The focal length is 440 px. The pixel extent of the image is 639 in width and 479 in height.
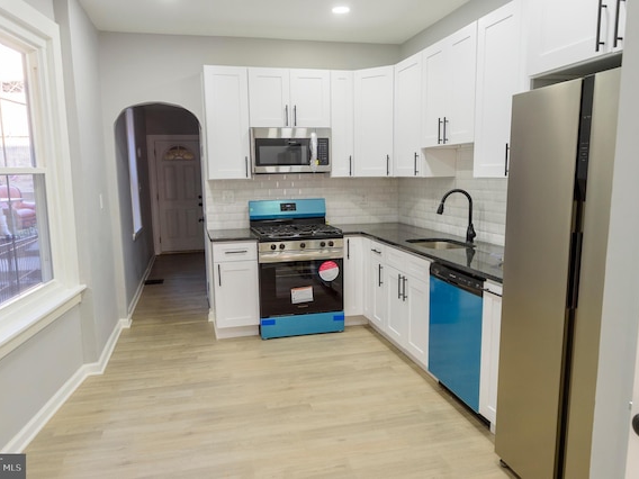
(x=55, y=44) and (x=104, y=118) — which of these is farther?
(x=104, y=118)

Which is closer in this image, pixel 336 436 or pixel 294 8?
pixel 336 436

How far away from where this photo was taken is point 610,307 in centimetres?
104

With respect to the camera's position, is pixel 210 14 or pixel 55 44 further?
pixel 210 14

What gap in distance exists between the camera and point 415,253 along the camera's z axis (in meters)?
3.17

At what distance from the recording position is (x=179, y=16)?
3645mm

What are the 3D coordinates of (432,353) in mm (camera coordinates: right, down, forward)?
(769, 778, 3034)

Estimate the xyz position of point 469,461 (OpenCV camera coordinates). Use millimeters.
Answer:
(777, 1151, 2312)

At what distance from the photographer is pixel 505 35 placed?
259 centimetres

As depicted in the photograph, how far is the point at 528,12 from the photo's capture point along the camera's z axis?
92.3 inches

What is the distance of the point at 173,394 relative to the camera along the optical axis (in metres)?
3.02

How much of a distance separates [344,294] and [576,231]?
2.64m

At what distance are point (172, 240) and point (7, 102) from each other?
5.82m

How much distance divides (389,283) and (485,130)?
146cm

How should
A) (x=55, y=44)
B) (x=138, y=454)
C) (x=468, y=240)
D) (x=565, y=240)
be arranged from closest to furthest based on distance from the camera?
(x=565, y=240) → (x=138, y=454) → (x=55, y=44) → (x=468, y=240)

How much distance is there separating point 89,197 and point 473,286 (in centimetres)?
283

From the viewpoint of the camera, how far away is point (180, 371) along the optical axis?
3.38 m

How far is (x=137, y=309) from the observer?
4.91m

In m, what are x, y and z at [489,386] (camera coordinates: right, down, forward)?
(0.93, 0.80, 2.44)

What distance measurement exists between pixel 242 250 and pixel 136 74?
1.96m

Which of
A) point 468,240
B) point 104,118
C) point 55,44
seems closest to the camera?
point 55,44

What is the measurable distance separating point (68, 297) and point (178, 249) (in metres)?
5.43

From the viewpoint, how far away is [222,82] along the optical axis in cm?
394
